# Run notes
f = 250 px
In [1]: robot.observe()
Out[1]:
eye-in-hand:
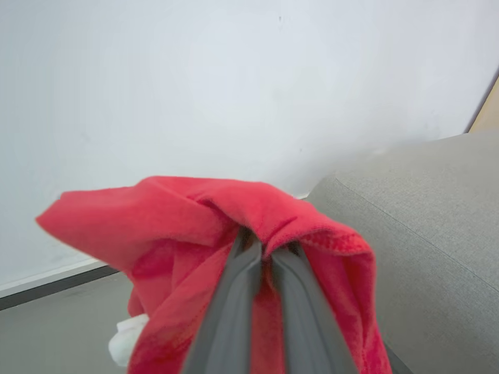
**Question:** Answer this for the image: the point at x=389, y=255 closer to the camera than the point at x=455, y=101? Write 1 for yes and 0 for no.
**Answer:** 1

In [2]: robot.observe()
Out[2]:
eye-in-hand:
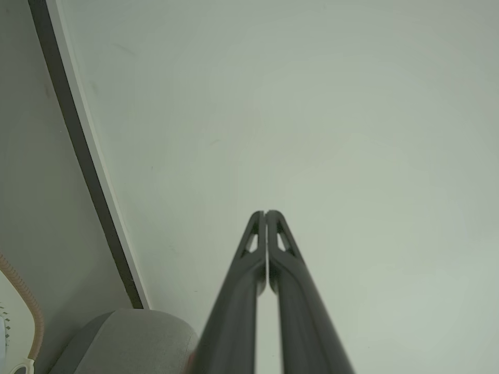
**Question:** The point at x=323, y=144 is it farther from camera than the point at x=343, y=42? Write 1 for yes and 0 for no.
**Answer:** 1

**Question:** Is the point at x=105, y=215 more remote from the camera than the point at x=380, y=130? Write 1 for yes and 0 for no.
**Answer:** 1

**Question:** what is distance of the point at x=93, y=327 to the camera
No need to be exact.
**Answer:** 26 inches

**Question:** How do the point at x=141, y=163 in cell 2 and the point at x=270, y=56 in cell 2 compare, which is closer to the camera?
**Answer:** the point at x=270, y=56 in cell 2

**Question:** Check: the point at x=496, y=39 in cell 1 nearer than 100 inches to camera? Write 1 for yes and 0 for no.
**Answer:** 1

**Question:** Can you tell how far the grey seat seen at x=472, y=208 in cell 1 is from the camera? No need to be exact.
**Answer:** 17 inches

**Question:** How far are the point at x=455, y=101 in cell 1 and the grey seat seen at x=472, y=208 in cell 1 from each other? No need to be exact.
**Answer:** 41 inches

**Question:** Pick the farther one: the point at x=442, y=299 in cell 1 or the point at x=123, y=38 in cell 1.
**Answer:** the point at x=123, y=38 in cell 1

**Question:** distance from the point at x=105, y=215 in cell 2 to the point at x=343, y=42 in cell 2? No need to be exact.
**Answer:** 31 inches

